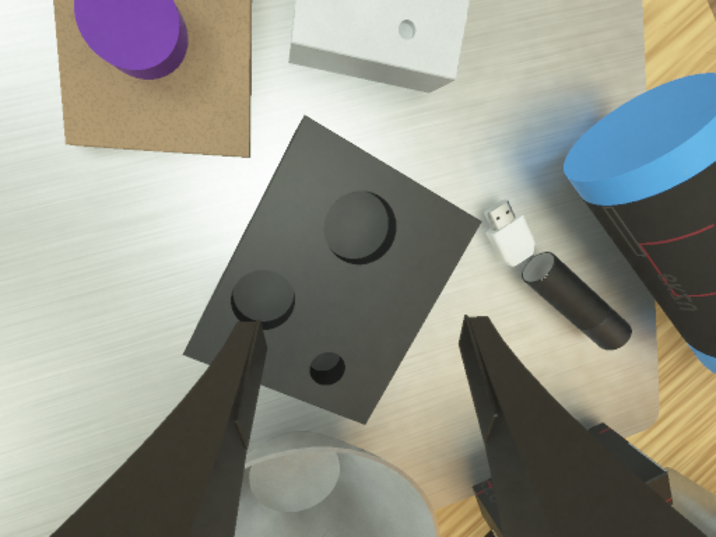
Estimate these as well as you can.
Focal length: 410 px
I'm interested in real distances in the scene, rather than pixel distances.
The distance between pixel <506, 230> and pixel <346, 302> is 105 mm.
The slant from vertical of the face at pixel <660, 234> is 30°.
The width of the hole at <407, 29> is 7 mm.
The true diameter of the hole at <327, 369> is 14 mm.
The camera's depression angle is 73°.
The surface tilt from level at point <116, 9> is 0°.
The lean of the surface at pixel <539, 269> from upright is 1°.
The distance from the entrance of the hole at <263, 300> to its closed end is 10 mm.
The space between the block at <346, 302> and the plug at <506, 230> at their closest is 28 mm.
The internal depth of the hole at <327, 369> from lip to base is 13 mm.
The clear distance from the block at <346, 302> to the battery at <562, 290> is 64 mm.
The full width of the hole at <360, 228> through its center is 28 mm.
